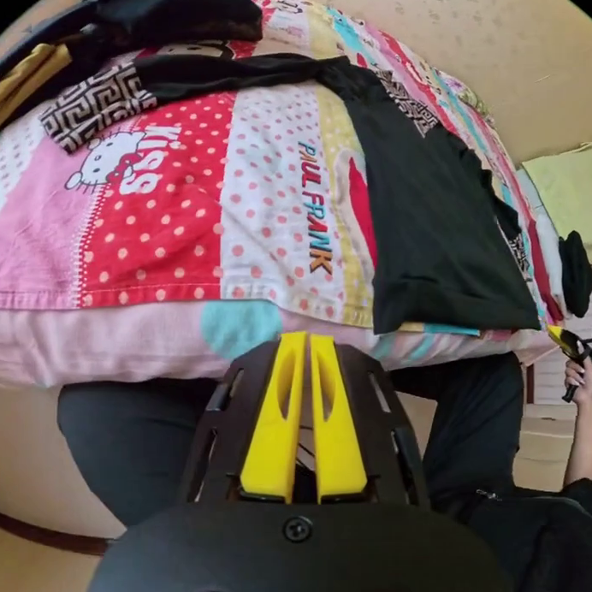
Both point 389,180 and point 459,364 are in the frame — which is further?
point 459,364

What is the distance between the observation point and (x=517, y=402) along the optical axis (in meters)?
0.377

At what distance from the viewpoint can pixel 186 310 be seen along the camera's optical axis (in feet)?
0.561

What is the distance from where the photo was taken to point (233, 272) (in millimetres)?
180

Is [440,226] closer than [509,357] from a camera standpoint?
Yes

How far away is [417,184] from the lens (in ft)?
1.067

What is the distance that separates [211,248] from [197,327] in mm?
60

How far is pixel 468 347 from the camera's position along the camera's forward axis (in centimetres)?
33.3

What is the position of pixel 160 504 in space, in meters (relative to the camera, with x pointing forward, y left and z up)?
(0.129, 0.115, -0.161)

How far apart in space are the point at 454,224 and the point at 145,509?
1.759 ft

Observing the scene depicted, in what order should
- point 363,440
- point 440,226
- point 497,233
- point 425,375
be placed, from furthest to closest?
point 425,375 → point 497,233 → point 440,226 → point 363,440

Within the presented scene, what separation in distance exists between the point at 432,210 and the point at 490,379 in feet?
1.349

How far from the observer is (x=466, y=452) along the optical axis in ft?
1.084

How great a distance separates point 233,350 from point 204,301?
0.147 feet

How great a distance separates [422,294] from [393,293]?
46 millimetres

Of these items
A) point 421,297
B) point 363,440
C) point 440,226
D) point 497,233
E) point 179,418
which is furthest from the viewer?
point 497,233

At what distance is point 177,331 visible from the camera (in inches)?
6.70

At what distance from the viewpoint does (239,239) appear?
0.181 meters

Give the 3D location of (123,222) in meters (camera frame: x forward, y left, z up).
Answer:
(0.163, 0.136, 0.064)

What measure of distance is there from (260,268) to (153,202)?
0.108 m

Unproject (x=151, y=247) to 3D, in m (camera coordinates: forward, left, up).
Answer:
(0.164, 0.107, 0.040)

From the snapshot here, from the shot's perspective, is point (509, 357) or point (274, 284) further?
point (509, 357)

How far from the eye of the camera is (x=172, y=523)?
0.119 feet
